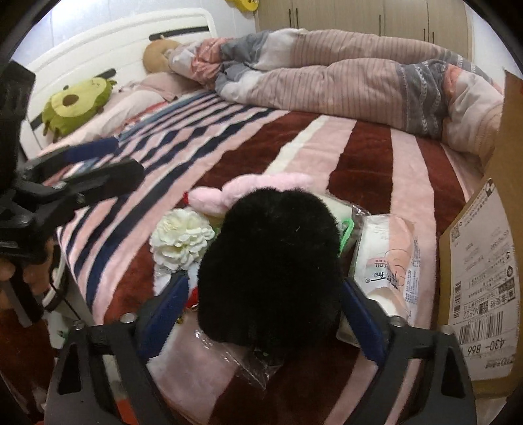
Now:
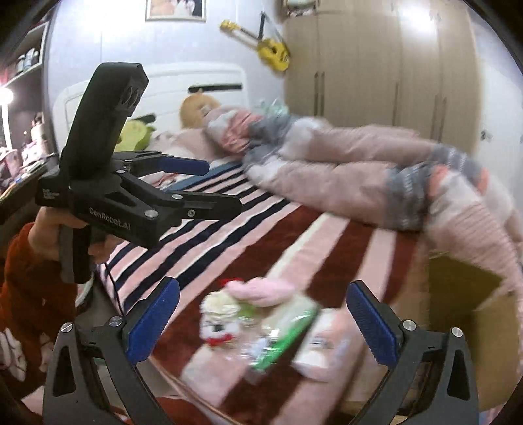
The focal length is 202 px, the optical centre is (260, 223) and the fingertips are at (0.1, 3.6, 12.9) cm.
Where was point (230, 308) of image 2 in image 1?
[197, 234]
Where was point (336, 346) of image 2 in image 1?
[402, 280]
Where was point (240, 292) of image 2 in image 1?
[211, 202]
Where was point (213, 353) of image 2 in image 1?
[180, 328]
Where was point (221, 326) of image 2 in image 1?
[185, 273]
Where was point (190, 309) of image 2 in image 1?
[143, 255]
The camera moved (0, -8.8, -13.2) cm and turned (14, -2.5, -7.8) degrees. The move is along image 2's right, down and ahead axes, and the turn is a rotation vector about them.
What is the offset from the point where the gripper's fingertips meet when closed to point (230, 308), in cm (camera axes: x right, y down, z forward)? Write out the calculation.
Same point in image 1: (197, 234)
Lens distortion: too large to triangulate
Depth by eye ≈ 27.4 cm
Right of the camera ≈ -4.4 cm
Down from the camera ≈ 12.5 cm
Offset = (right, down, depth) - fingertips = (-4.4, 12.5, 27.4) - (0.1, 3.6, 12.9) = (-4.5, 8.9, 14.5) cm
Between the fingers? no
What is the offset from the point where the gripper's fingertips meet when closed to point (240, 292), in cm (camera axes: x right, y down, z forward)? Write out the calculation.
Same point in image 1: (211, 202)
Lens distortion: too large to triangulate
Depth by eye ≈ 28.8 cm
Right of the camera ≈ -3.0 cm
Down from the camera ≈ 10.3 cm
Offset = (right, down, depth) - fingertips = (-3.0, 10.3, 28.8) - (0.1, 3.6, 12.9) = (-3.1, 6.7, 15.9) cm
Between the fingers? no
